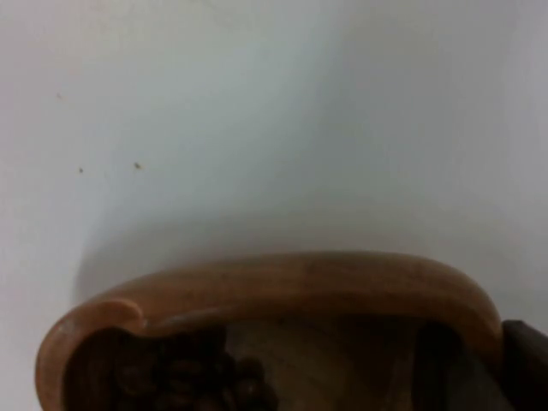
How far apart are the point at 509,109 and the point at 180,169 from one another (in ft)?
0.272

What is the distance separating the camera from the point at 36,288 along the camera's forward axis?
0.126 metres

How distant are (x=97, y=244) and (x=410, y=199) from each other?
0.078 m

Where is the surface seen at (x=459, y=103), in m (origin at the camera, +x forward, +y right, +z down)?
(0.130, 0.046, -0.029)

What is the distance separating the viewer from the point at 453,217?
5.23 inches

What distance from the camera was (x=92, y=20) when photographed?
12.2cm

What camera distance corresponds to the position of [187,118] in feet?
0.412

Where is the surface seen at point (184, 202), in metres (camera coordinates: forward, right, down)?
(0.127, -0.022, -0.004)

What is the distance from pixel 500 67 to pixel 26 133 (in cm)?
11.5

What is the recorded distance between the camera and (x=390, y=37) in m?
0.128

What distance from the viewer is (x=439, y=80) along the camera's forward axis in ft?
0.425

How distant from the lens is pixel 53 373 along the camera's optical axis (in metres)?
0.104

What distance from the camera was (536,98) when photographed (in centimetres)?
13.2

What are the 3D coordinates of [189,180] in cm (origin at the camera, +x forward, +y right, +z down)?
(12.7, -2.0, -1.0)

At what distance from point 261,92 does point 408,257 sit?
53 mm

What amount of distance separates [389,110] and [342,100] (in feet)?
0.039

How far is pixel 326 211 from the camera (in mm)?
130
